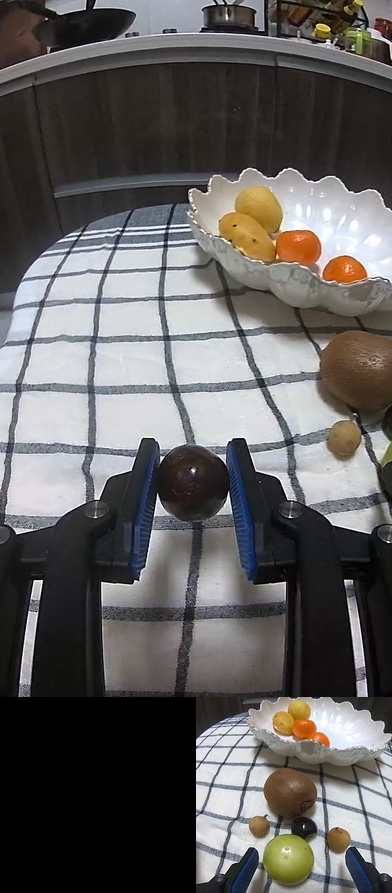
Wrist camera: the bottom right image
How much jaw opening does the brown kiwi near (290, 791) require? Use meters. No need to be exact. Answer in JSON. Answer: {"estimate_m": 0.06}
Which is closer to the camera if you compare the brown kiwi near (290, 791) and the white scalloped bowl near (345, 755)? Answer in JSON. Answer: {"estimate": "brown kiwi"}
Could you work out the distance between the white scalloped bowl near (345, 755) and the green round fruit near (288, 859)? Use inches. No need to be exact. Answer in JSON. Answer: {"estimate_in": 6}
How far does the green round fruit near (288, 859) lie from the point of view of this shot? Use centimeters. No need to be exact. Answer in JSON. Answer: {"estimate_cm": 11}
